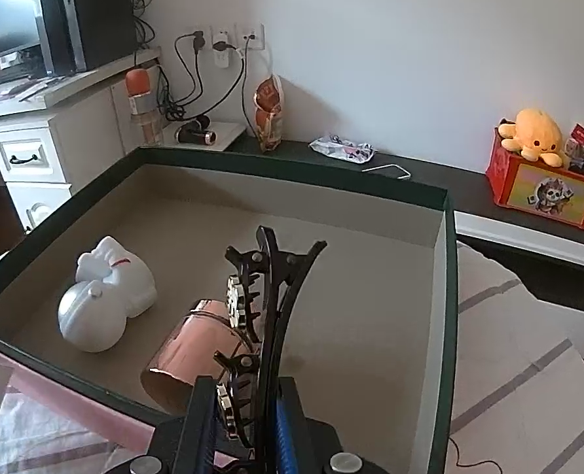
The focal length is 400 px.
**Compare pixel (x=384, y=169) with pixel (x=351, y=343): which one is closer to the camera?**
Pixel (x=351, y=343)

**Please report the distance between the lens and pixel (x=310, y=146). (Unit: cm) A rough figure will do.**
Roughly 123cm

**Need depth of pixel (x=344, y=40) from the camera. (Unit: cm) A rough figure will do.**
Roughly 108cm

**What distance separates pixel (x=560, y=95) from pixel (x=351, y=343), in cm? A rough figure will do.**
Roughly 117cm

